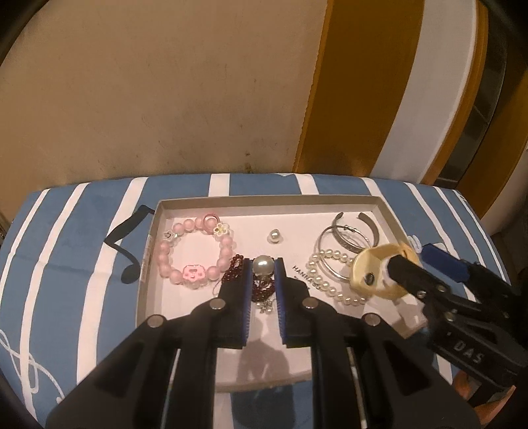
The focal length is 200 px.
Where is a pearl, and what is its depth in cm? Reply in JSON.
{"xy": [263, 264], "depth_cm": 11.5}
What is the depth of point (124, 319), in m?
0.140
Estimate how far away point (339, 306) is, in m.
0.178
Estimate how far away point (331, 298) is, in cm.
18.4
